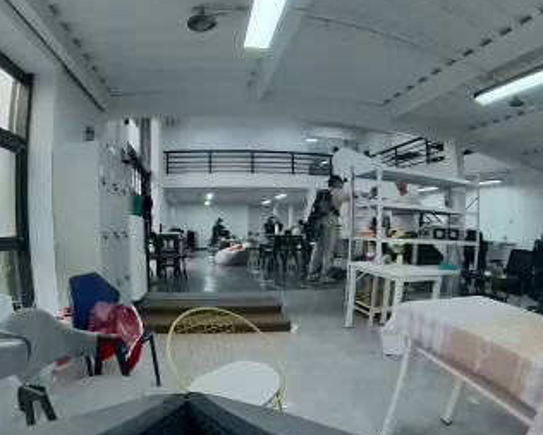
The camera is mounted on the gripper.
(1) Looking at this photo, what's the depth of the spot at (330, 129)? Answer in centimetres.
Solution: Looks like 553.0 cm.
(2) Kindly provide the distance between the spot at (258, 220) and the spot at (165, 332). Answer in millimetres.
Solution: approx 3157 mm
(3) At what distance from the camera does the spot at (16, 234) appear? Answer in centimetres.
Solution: Depth: 141.9 cm.
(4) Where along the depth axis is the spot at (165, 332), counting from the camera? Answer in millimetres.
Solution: Close to 2320 mm.
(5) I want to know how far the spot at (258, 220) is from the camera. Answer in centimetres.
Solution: I'd estimate 516.3 cm.
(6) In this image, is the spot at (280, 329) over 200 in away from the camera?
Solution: No
